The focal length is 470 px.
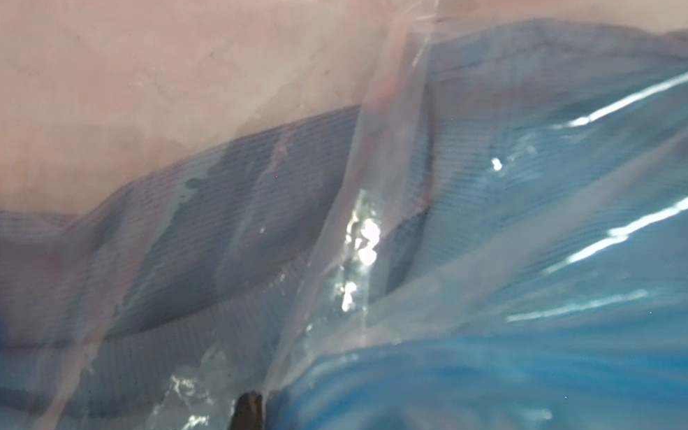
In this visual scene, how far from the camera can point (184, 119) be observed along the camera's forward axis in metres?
0.125

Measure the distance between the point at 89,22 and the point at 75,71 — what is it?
0.014m

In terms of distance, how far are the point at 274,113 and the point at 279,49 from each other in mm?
17

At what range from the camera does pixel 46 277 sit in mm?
121

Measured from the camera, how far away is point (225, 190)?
12.8 cm

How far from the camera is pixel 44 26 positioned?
11.7 cm

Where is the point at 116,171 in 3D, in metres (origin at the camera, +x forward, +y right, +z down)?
(0.123, -0.064, -0.011)

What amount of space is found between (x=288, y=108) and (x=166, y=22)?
42 millimetres

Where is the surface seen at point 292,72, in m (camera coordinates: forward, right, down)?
(0.129, -0.015, -0.038)

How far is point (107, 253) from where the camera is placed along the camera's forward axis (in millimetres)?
123

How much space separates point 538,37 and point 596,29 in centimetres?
1.7

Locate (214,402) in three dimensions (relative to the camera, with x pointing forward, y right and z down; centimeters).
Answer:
(13.0, -3.7, 4.8)

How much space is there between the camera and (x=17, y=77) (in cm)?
11.7

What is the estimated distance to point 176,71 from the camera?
4.89 inches

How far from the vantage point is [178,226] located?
12.7 centimetres

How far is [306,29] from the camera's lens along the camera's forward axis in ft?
0.422
